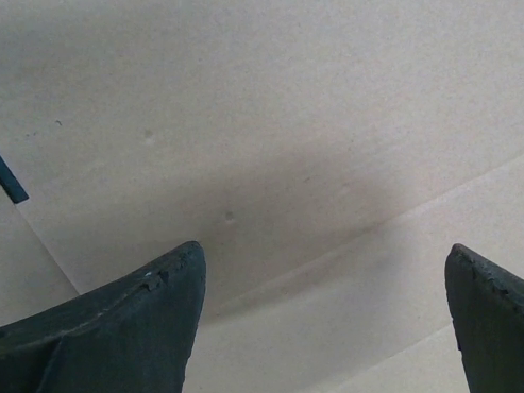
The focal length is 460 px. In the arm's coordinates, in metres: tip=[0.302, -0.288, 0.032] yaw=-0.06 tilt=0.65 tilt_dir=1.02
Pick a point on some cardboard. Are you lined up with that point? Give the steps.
Cardboard: at (327, 105)
Spot straight below the gripper: (310, 236)
Offset right in the image: about 0.006 m
Offset up in the image: about 0.045 m
Image right, in the arm's axes = (cos(yaw), sin(yaw)) = (cos(-0.06), sin(-0.06)) = (0.998, -0.060)
Image up, in the arm's axes = (-sin(yaw), cos(yaw)) = (0.060, 0.998)
Move = offset right * image right + offset up * image up = 0.006 * (0.998, -0.060) + 0.045 * (0.060, 0.998) = (0.009, 0.045) m
Goal = tip + move = (0.302, -0.288) + (0.009, 0.045) = (0.311, -0.243) m
Distance to move = sqrt(0.009^2 + 0.045^2) = 0.046 m
Lined up (within 0.02 m)? 0.046 >= 0.02, so no
